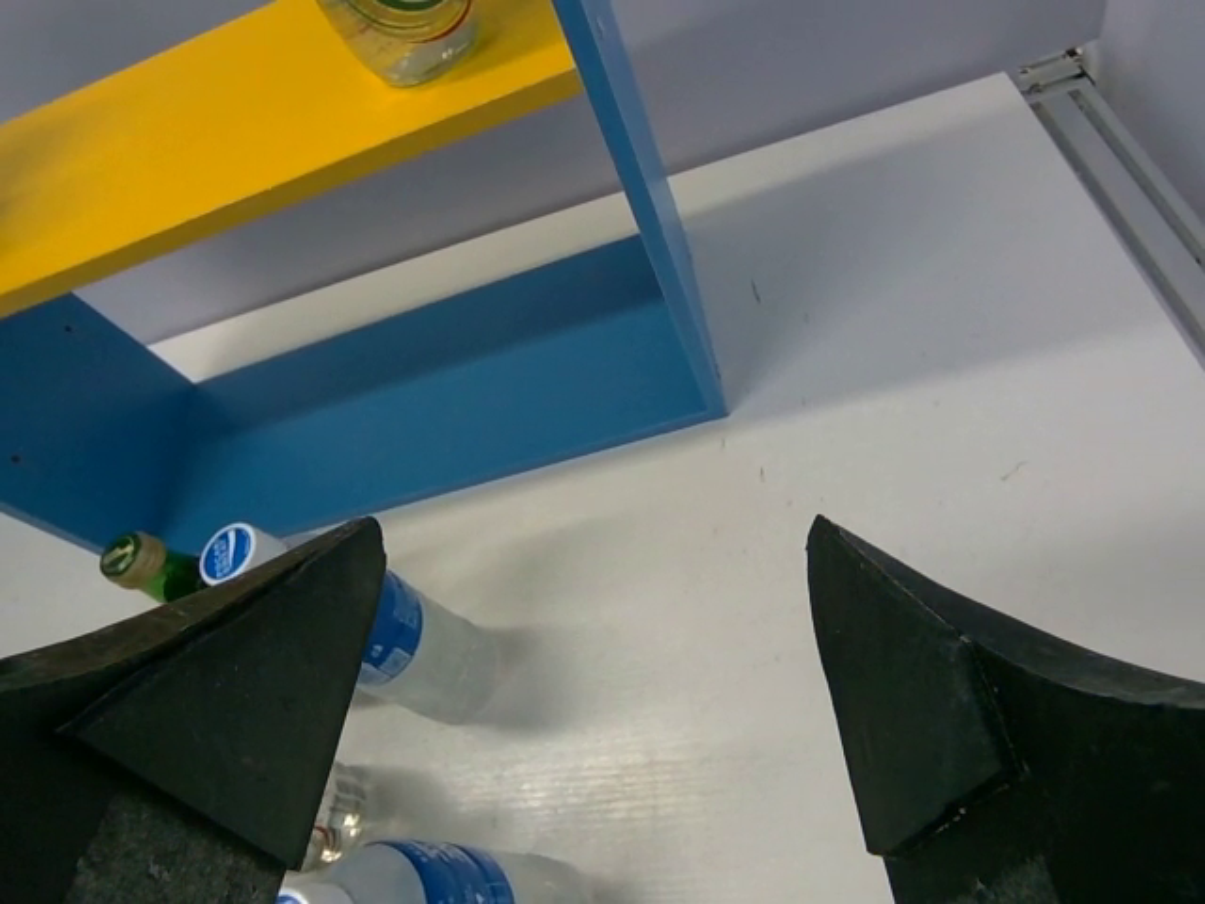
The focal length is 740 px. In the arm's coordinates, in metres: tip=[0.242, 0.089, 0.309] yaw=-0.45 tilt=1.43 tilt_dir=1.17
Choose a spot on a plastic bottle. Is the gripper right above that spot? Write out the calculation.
Plastic bottle: at (386, 871)
Spot straight below the gripper: (793, 764)
Gap right in the image ≈ -0.128 m
Gap up in the image ≈ -0.055 m
Image right, in the arm's axes = (cos(yaw), sin(yaw)) = (cos(-0.45), sin(-0.45)) = (0.900, -0.435)
Image up, in the arm's axes = (-sin(yaw), cos(yaw)) = (0.435, 0.900)
Move = gap right * image right + gap up * image up = -0.128 * (0.900, -0.435) + (-0.055) * (0.435, 0.900) = (-0.139, 0.006) m
Goal = tip + move = (0.242, 0.089) + (-0.139, 0.006) = (0.103, 0.095) m
Distance to move = sqrt((-0.139)^2 + 0.006^2) = 0.139 m
Lined up (within 0.02 m)? 0.139 >= 0.02, so no
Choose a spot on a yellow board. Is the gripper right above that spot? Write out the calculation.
Yellow board: at (257, 113)
Spot straight below the gripper: (793, 764)
Gap right in the image ≈ -0.203 m
Gap up in the image ≈ 0.281 m
Image right, in the arm's axes = (cos(yaw), sin(yaw)) = (cos(-0.45), sin(-0.45)) = (0.900, -0.435)
Image up, in the arm's axes = (-sin(yaw), cos(yaw)) = (0.435, 0.900)
Move = gap right * image right + gap up * image up = -0.203 * (0.900, -0.435) + 0.281 * (0.435, 0.900) = (-0.060, 0.341) m
Goal = tip + move = (0.242, 0.089) + (-0.060, 0.341) = (0.182, 0.430) m
Distance to move = sqrt((-0.060)^2 + 0.341^2) = 0.346 m
Lined up (within 0.02 m)? 0.346 >= 0.02, so no
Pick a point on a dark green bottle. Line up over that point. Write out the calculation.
Dark green bottle: at (136, 560)
Spot straight below the gripper: (793, 764)
Gap right in the image ≈ -0.292 m
Gap up in the image ≈ 0.080 m
Image right, in the arm's axes = (cos(yaw), sin(yaw)) = (cos(-0.45), sin(-0.45)) = (0.900, -0.435)
Image up, in the arm's axes = (-sin(yaw), cos(yaw)) = (0.435, 0.900)
Move = gap right * image right + gap up * image up = -0.292 * (0.900, -0.435) + 0.080 * (0.435, 0.900) = (-0.228, 0.199) m
Goal = tip + move = (0.242, 0.089) + (-0.228, 0.199) = (0.014, 0.288) m
Distance to move = sqrt((-0.228)^2 + 0.199^2) = 0.303 m
Lined up before the move (within 0.02 m)? 0.303 >= 0.02, so no
